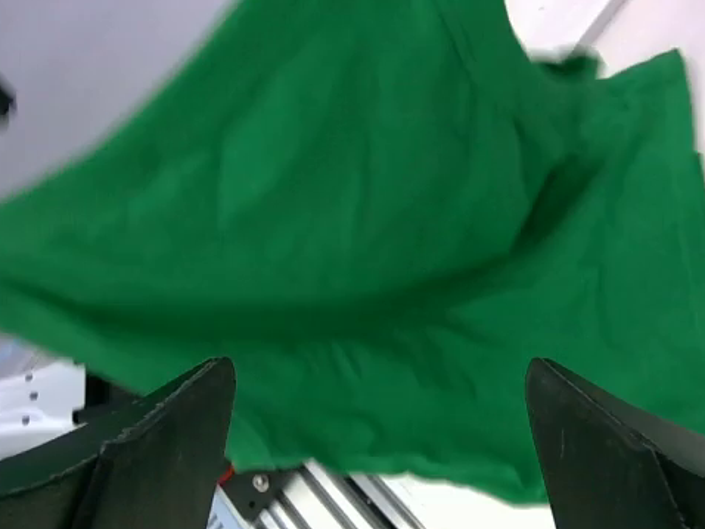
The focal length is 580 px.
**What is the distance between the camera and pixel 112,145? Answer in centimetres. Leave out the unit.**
22.0

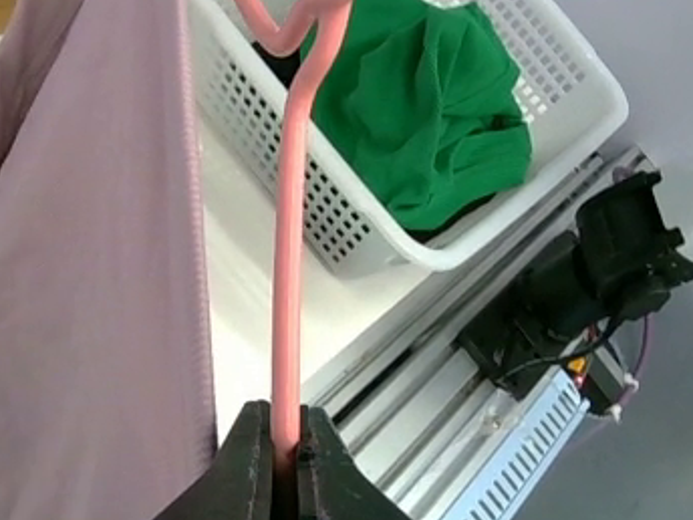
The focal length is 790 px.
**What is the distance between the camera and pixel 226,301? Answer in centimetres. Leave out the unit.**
51.2

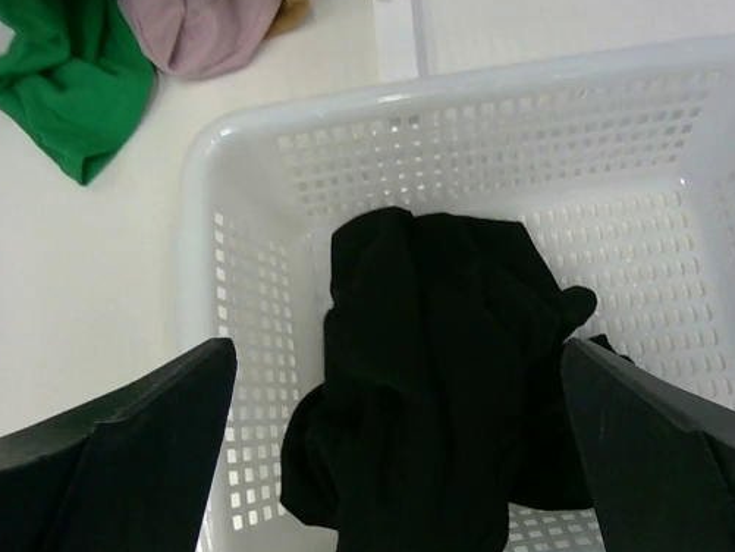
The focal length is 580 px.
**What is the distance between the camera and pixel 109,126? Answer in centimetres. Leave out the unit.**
43.3

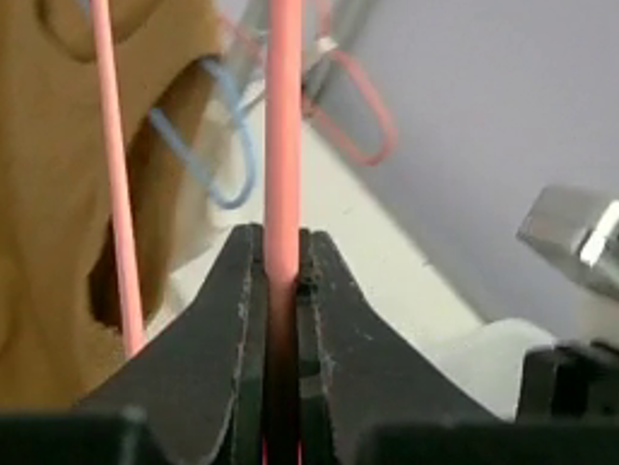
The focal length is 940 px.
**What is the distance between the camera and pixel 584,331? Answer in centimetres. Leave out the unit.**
33.8

